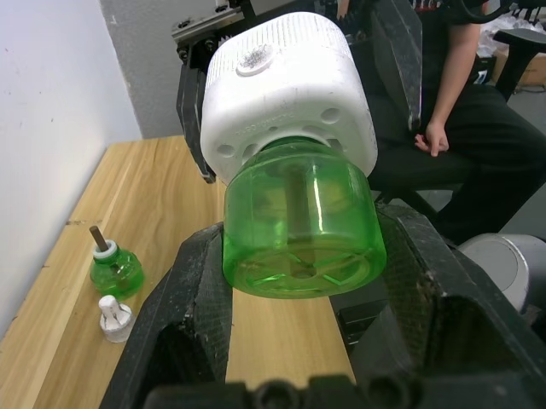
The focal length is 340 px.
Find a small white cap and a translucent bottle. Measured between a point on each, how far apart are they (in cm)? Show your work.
Small white cap: at (116, 317), depth: about 27.2 cm
Translucent bottle: at (302, 233), depth: about 7.6 cm
Offset across the image: about 16.2 cm
Depth offset = 27.2 - 7.6 = 19.6 cm
Straight-line distance = sqrt(offset across the image^2 + depth offset^2) = sqrt(16.2^2 + 19.6^2) = 25.4 cm
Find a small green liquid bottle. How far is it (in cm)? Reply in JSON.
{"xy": [116, 270], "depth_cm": 30.2}
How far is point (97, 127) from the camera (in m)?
0.53
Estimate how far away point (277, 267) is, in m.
0.08
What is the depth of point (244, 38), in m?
0.11
